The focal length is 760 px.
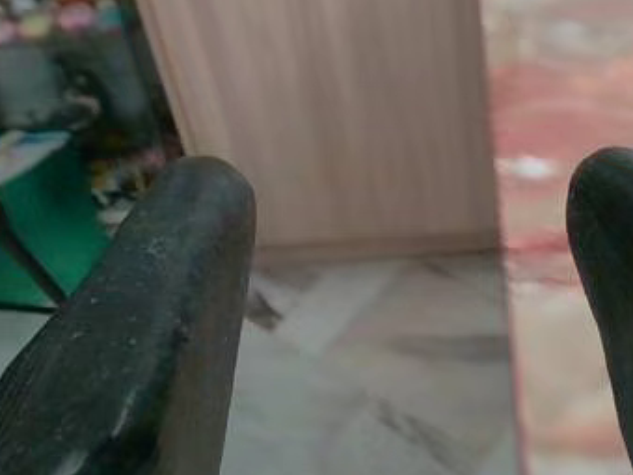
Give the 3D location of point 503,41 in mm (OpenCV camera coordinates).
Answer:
(97, -101, 375)

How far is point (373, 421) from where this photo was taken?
3.582 ft

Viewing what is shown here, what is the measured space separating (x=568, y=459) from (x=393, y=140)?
3.240 ft

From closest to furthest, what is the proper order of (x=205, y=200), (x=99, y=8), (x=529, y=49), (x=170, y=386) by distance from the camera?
(x=170, y=386), (x=205, y=200), (x=529, y=49), (x=99, y=8)

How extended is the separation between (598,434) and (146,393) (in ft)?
0.493

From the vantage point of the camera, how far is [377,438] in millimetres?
1068

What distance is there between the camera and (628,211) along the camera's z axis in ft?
0.280

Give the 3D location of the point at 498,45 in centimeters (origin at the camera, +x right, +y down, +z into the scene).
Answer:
(9.3, -9.8, 37.2)

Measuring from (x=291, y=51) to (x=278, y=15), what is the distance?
0.184ft

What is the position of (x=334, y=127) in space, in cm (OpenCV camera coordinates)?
(2.9, -16.8, 114.3)

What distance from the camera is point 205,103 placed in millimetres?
1149

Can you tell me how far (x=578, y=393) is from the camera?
193mm

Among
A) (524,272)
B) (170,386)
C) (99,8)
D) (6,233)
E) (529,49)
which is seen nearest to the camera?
(170,386)

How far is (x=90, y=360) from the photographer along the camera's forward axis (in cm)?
6.3

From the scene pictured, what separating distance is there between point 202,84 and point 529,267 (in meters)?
0.957

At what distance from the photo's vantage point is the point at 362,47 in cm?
105.7

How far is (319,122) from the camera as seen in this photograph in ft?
3.746

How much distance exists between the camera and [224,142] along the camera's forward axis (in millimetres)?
1187

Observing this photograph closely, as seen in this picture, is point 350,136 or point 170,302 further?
point 350,136

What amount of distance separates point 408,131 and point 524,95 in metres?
0.813

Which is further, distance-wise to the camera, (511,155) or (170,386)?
(511,155)

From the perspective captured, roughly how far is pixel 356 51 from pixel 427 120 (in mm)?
152

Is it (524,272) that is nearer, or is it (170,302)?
(170,302)
